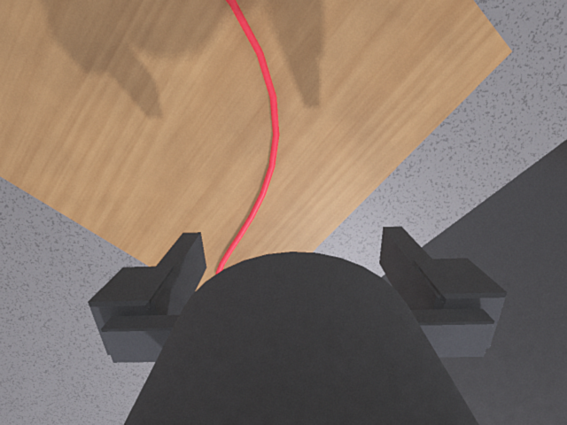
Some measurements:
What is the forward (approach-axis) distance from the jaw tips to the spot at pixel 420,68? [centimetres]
Approximately 8.6 centimetres.
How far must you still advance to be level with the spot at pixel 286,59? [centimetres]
Approximately 8.3 centimetres.
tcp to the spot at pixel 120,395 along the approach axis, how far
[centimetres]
Approximately 8.2 centimetres.
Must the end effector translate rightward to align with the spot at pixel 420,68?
Yes.
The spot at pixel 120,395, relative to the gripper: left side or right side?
Left.
